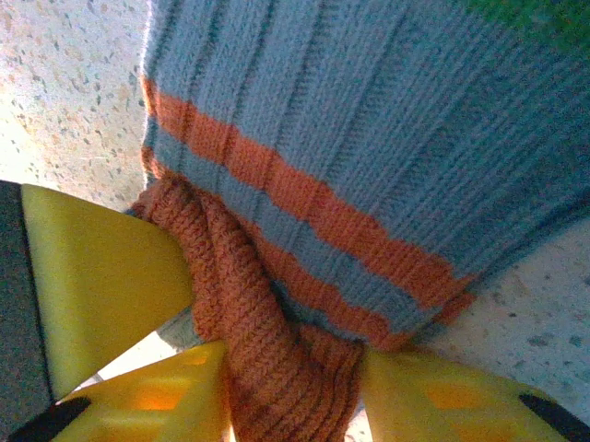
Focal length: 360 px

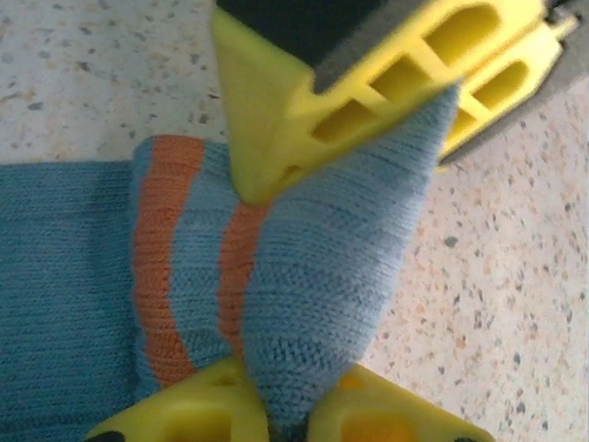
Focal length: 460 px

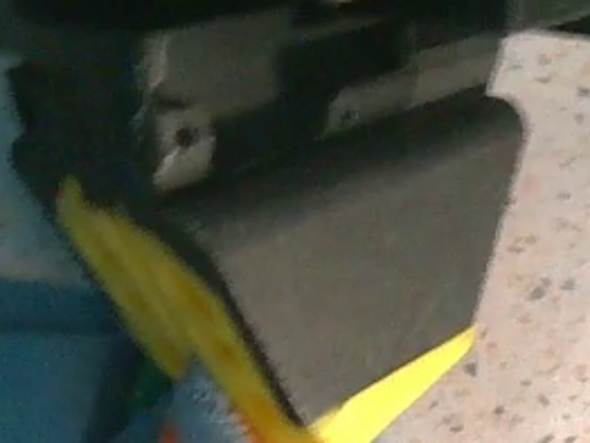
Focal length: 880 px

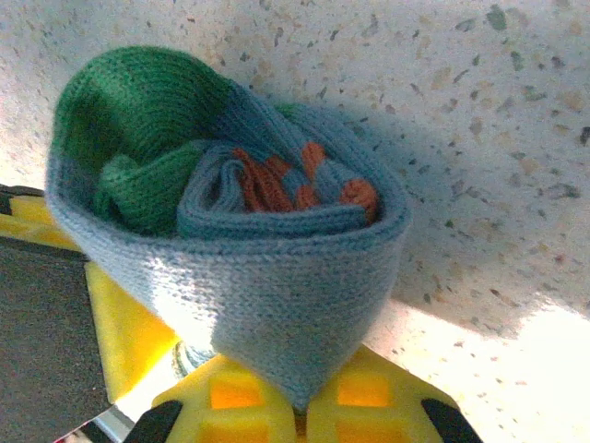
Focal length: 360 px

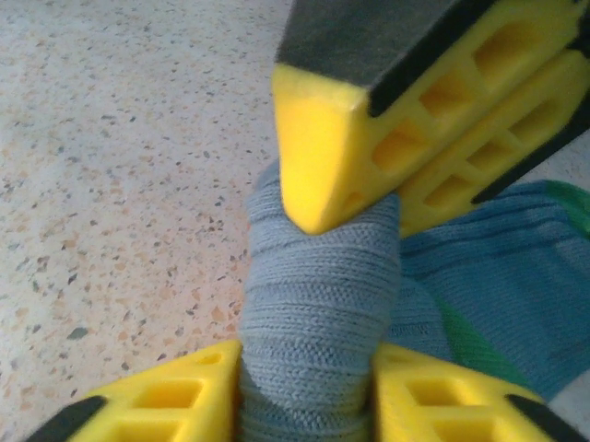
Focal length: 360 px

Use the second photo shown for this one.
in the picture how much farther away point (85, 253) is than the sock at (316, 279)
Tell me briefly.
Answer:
Looks like 31mm.
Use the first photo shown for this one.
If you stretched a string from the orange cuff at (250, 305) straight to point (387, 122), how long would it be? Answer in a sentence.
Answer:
The distance is about 48mm.
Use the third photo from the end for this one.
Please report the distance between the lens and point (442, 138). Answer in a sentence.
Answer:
I'd estimate 121mm.
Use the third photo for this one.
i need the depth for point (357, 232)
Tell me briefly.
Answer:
Roughly 113mm.
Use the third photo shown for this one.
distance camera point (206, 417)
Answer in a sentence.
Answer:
The depth is 134mm.
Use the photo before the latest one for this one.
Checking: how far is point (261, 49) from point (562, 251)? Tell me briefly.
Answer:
Around 93mm.
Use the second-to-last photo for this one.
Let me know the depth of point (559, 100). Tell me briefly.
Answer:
Depth: 72mm.
